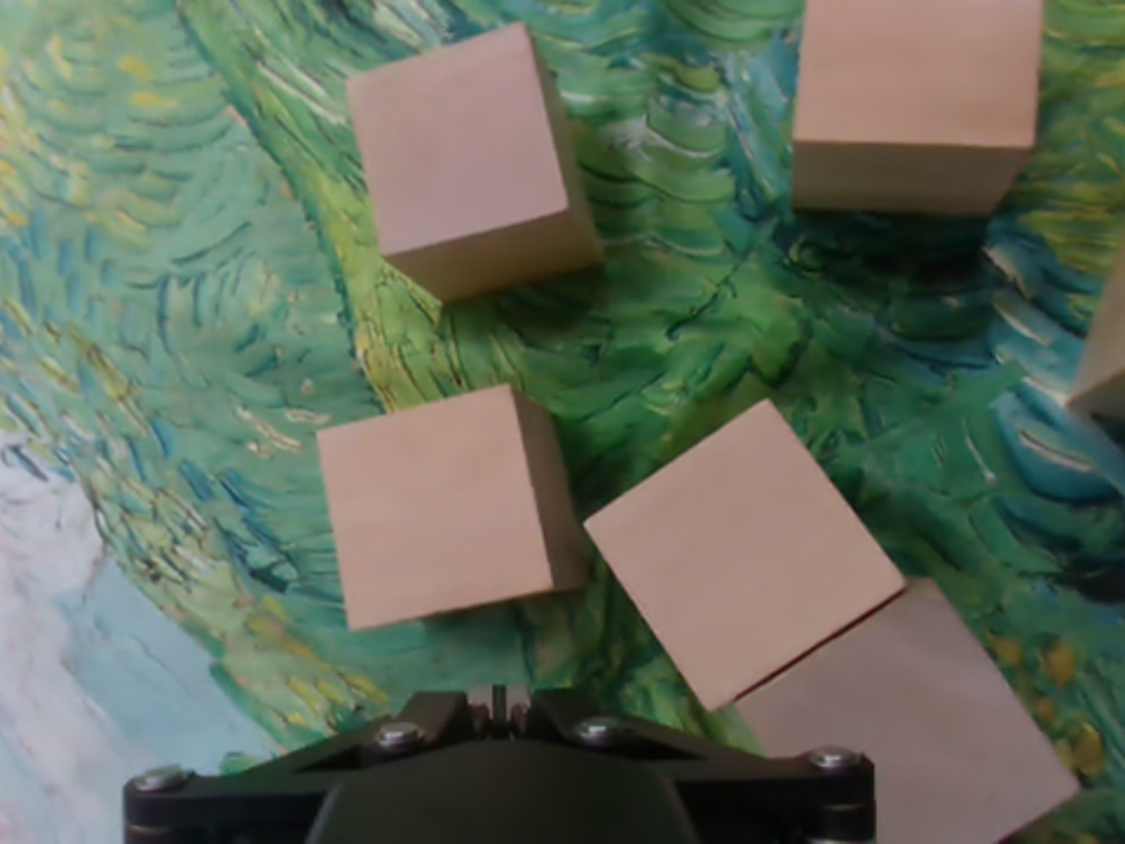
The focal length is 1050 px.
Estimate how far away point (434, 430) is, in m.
0.299
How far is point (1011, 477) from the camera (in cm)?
31.4
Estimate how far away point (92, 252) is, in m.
0.399
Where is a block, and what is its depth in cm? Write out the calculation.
Location: (748, 561)
Endpoints: (677, 457), (808, 649)
Apparent size = √((808 − 677)² + (649 − 457)²) = 232 px
True size ≈ 5.9 cm
Depth = focal length × true size / apparent size = 1050 × 5.9 / 232 = 26.7 cm
